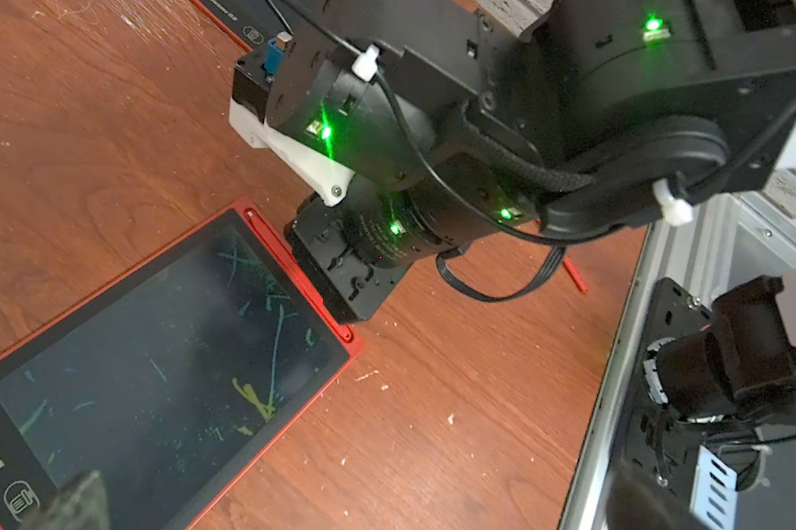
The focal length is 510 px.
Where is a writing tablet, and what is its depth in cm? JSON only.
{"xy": [158, 386], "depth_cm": 32.0}
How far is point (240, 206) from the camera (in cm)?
39.0
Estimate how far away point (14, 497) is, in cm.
27.4
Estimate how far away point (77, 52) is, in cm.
40.1
